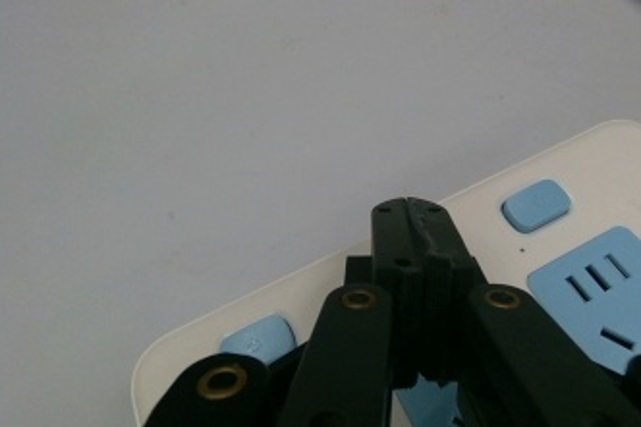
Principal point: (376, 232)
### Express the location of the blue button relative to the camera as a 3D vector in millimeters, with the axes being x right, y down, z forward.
(45, -8, 117)

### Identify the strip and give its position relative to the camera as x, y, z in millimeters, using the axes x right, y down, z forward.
(61, -17, 123)

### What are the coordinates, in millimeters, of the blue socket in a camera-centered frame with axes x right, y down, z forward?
(61, 18, 103)

